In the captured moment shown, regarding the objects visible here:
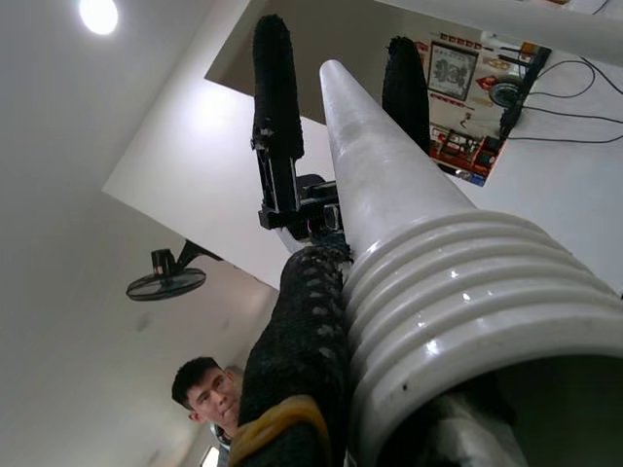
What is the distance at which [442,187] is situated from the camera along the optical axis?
97mm

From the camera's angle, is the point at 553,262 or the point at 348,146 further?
the point at 348,146

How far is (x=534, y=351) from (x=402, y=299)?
2.1cm

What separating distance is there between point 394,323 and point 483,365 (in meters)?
0.015

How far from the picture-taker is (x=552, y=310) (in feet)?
0.208

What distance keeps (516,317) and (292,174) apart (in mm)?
133

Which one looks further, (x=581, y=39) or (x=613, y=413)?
(x=581, y=39)

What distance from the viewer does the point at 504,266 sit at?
0.071 m

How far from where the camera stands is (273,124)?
17.1cm

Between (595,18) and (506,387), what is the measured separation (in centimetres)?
36.4

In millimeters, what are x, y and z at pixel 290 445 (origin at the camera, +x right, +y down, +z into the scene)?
(-3, 32, 57)

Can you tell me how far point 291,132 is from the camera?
0.173 meters

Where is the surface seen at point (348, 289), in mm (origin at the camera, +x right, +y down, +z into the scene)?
(7, 12, 74)

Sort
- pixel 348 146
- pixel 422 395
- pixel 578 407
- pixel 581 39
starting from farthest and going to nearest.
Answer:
pixel 581 39
pixel 348 146
pixel 578 407
pixel 422 395

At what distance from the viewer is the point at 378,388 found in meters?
0.065

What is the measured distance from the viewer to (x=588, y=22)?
322mm

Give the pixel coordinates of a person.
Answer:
(209, 388)

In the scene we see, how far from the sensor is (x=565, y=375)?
0.081m
